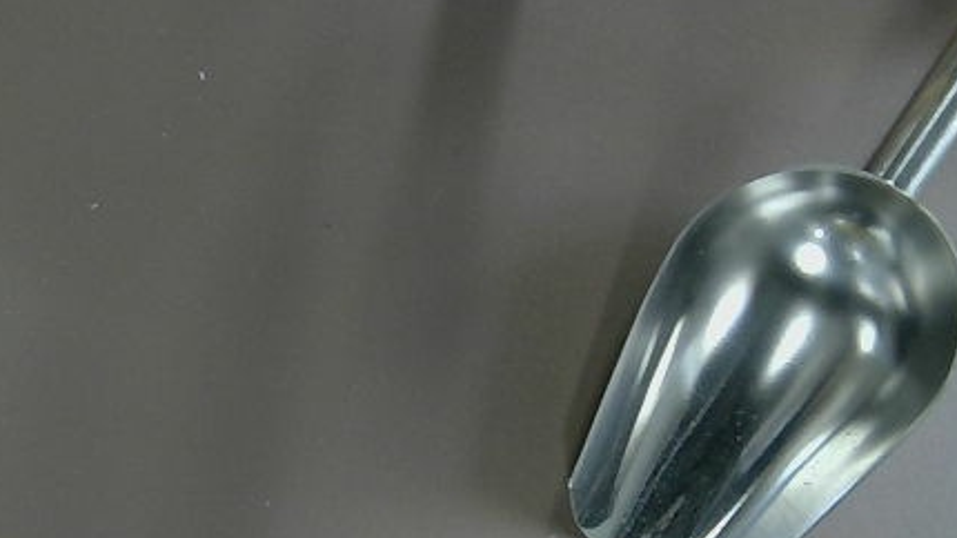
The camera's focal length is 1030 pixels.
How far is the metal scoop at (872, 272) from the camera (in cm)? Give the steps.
Actual span ≈ 8.0 cm
Edge pixels: (774, 174), (953, 353)
Span in the image = √((953 − 774)² + (353 − 174)²) = 253 px
Distance from the camera = focal length × actual span ÷ span in the image = 1030 × 8.0 ÷ 253 = 32.6 cm
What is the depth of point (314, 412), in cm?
35.1
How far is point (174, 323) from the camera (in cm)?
34.7
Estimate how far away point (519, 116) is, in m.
0.354
